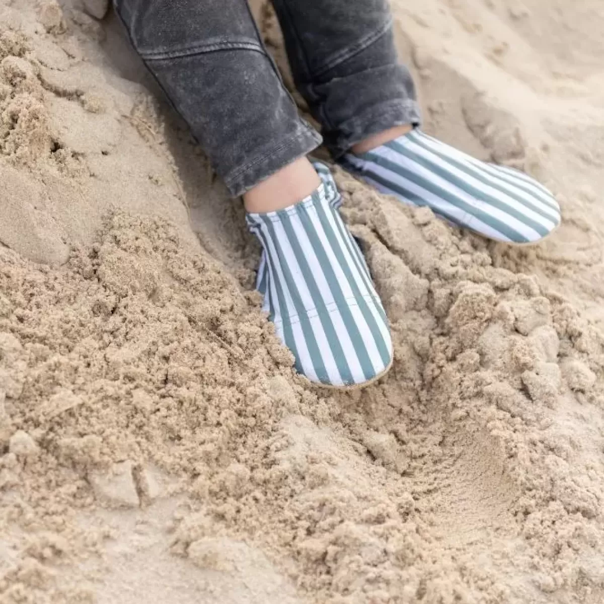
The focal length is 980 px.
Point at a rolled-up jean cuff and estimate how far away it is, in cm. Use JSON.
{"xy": [271, 160], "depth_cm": 54.3}
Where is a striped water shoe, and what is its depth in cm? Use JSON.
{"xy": [320, 290], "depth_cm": 53.0}
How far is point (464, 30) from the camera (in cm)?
71.0
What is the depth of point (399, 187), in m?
0.593
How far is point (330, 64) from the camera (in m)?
0.589
